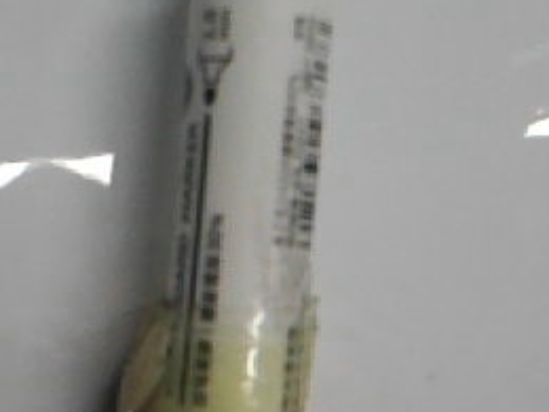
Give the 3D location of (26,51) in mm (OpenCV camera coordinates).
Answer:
(-31, -19, 129)

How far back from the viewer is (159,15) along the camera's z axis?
0.134 meters

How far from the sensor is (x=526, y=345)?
0.155 meters

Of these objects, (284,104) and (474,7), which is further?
(474,7)

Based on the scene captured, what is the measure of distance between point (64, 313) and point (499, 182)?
0.211 feet

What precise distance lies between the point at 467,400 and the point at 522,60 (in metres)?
0.049

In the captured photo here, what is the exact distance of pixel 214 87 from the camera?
106 mm

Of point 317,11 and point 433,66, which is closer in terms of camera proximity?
point 317,11

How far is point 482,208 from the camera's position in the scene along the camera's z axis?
0.151 metres

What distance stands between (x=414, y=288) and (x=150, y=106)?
46mm

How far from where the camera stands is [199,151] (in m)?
0.107

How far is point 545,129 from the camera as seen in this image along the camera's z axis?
0.501ft

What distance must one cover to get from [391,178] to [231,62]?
4.7 centimetres

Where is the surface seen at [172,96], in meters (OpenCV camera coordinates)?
(-0.013, -0.014, 0.135)

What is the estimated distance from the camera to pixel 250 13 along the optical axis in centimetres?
10.5

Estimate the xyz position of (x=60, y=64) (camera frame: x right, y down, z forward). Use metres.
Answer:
(-0.027, -0.018, 0.130)

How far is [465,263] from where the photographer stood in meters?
0.151

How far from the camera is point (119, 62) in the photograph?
133mm

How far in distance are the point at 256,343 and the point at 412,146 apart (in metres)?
0.052

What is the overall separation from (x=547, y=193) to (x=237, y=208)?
0.215ft
